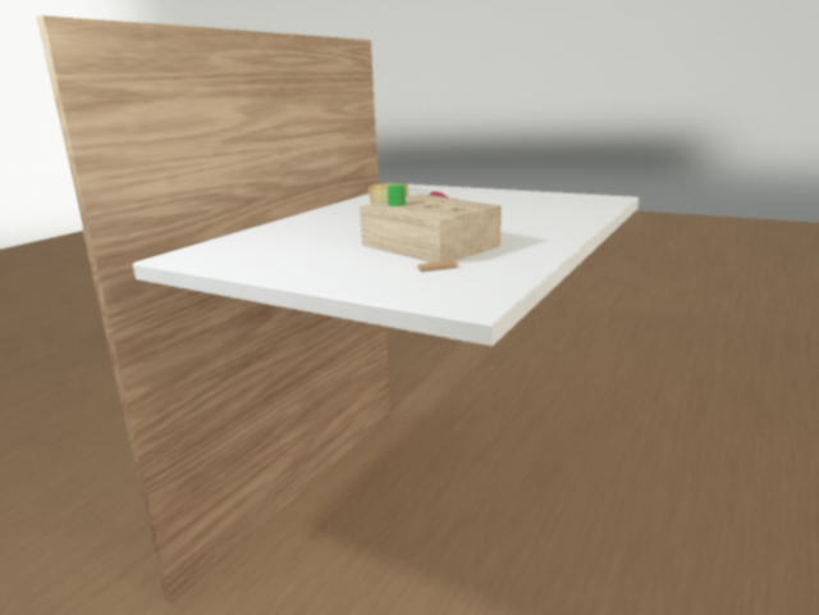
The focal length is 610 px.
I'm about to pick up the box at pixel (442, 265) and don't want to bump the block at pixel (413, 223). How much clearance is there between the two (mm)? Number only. 8
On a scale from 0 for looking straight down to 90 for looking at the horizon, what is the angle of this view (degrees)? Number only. 70
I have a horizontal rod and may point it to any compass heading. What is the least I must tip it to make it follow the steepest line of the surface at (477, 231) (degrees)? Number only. 90
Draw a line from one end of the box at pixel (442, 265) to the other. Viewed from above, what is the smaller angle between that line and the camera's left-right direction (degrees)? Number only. 17
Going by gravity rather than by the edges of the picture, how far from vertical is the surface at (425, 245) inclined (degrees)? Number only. 0
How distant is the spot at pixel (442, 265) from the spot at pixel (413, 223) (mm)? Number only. 98
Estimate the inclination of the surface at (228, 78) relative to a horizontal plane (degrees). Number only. 90
